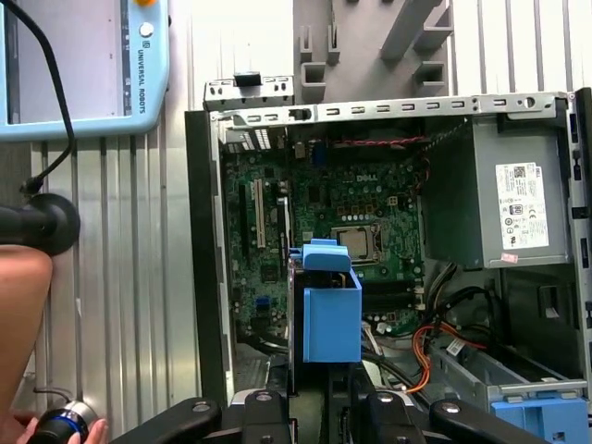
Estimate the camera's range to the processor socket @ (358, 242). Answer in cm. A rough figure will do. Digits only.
46

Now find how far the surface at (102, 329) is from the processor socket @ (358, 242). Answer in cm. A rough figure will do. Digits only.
36

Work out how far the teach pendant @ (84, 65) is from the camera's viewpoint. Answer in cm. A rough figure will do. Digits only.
46

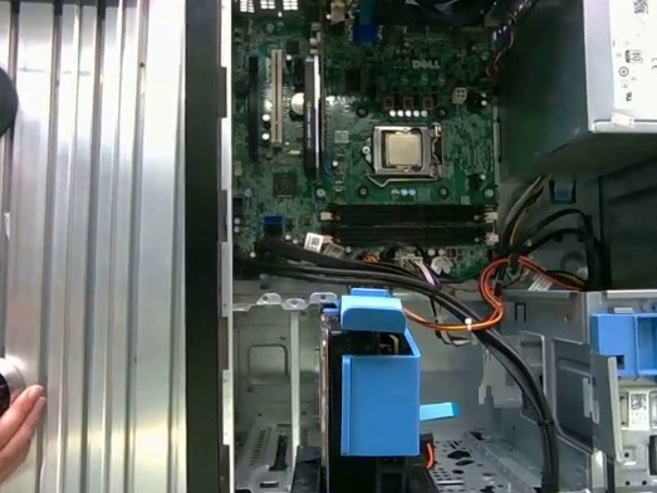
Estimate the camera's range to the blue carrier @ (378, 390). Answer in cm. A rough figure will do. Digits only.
12

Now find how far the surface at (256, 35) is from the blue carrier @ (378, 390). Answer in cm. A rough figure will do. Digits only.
42

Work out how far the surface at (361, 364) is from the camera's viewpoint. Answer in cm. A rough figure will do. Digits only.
12

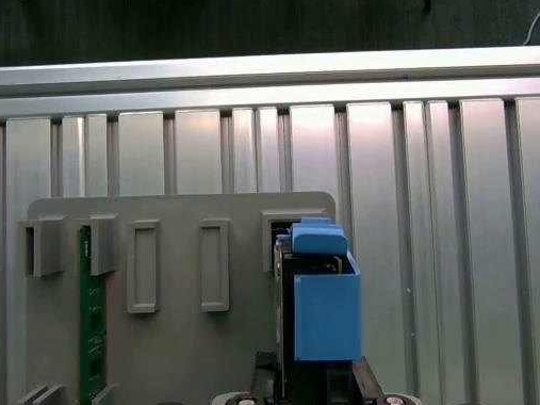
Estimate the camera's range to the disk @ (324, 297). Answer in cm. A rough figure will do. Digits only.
13

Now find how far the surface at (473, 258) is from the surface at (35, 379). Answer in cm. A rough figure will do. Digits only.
30

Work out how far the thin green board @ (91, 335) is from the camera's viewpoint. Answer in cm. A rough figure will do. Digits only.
26

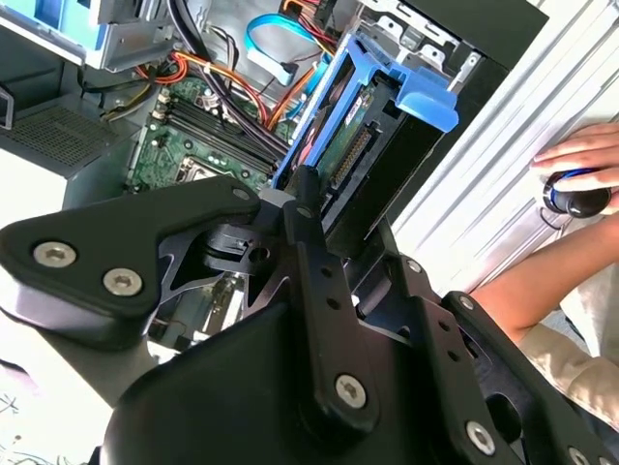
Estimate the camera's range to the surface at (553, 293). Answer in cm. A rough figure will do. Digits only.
50

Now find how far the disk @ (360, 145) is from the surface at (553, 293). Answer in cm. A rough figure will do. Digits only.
49

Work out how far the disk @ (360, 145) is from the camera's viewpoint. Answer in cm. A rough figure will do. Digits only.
13

